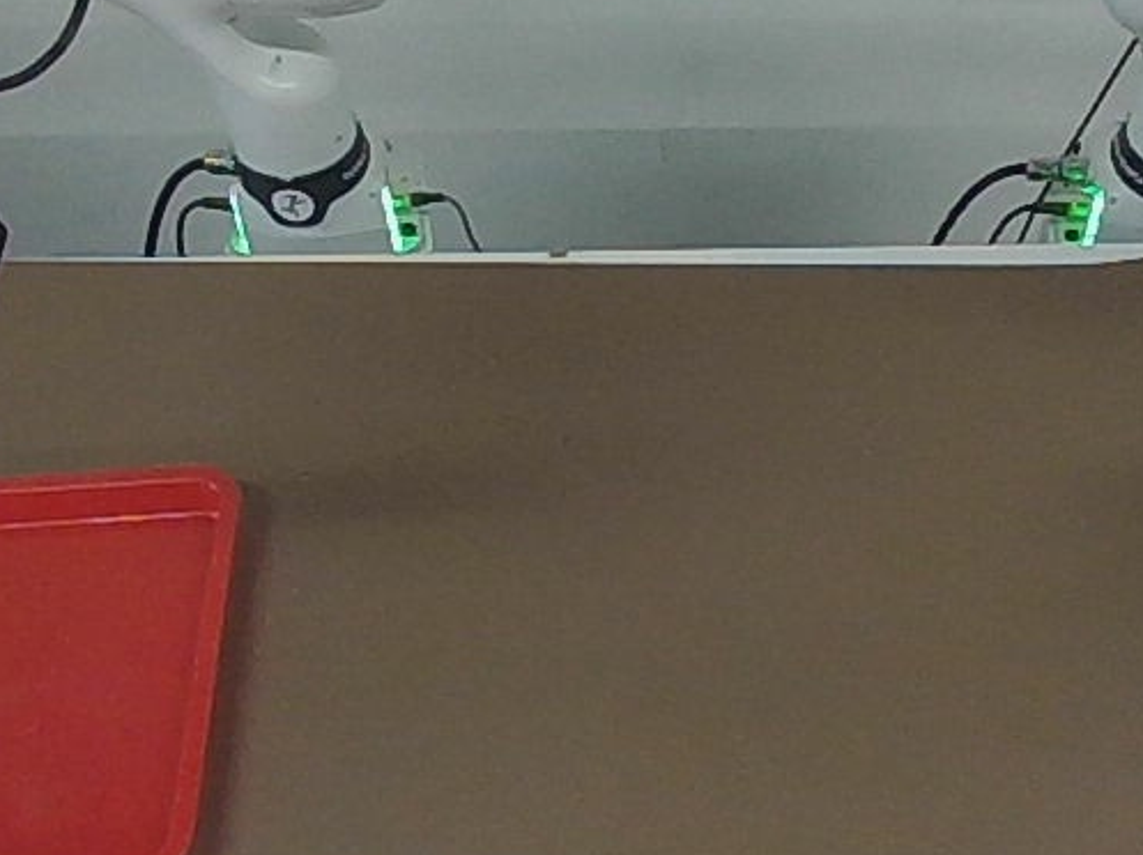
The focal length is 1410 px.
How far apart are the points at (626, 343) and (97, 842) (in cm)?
55.6
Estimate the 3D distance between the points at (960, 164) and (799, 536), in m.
1.040
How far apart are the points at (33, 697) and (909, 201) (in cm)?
138.9
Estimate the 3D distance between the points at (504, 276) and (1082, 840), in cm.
68.1
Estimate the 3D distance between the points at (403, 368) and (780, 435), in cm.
31.9
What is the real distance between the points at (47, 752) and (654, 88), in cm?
120.3
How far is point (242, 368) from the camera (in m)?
1.168
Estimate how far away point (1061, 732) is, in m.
0.981
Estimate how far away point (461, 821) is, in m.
0.936
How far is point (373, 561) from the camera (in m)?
1.053
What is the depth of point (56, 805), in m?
0.930
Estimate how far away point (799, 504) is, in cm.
109.7
